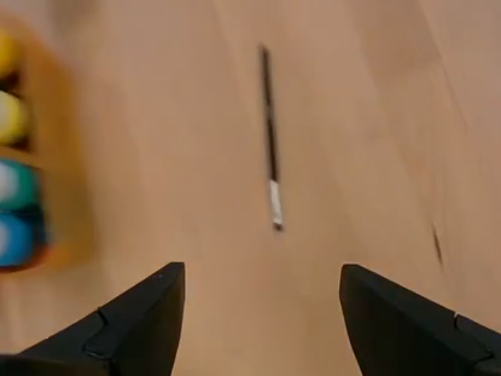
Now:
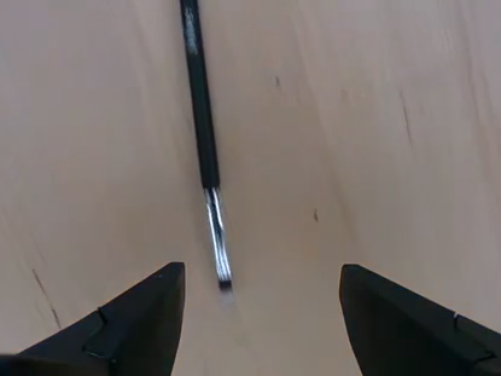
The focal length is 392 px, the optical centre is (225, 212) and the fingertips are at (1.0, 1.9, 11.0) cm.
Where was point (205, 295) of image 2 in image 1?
[266, 232]
